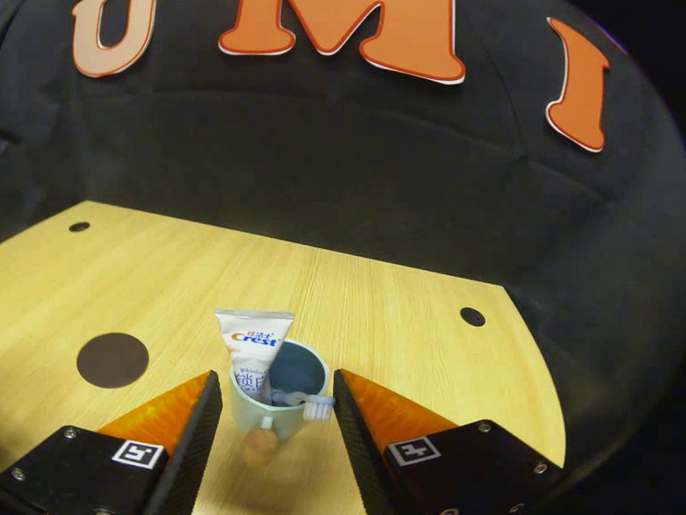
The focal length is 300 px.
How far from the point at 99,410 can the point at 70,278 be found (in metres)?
0.264

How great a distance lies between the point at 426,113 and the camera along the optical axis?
34.6 cm

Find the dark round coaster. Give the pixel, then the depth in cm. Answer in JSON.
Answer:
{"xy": [112, 359], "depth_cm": 21.3}

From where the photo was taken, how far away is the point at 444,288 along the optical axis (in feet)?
1.647

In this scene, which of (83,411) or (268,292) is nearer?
(83,411)

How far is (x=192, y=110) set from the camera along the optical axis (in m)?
0.362

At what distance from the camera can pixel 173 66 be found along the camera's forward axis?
30.2 cm

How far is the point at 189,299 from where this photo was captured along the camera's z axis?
13.05 inches

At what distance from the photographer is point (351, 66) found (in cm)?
30.9

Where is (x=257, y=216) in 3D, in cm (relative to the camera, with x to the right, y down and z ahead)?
(-15.2, -8.5, 49.8)

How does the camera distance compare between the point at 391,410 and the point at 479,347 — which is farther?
the point at 479,347

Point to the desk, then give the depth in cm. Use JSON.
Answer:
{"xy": [54, 298], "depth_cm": 24.2}

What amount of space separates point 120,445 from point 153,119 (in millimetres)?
540

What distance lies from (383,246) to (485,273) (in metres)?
0.222

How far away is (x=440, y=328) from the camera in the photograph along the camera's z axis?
39.6 centimetres

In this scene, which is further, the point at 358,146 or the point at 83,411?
the point at 358,146

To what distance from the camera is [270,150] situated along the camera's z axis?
41.1 centimetres

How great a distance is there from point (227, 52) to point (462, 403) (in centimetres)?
60.4

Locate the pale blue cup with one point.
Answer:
[277, 397]

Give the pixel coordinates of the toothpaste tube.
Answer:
(253, 352)

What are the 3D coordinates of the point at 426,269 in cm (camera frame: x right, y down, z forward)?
(16.4, 2.5, 54.3)
